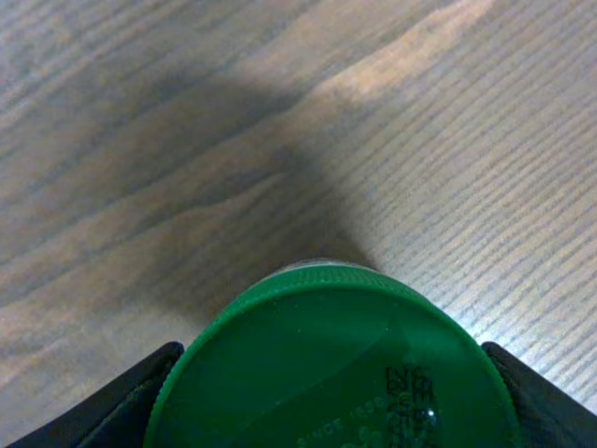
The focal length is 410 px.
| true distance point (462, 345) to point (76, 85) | 162mm |
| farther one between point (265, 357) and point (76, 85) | point (76, 85) |
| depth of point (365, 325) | 76mm |
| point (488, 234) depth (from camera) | 152mm |
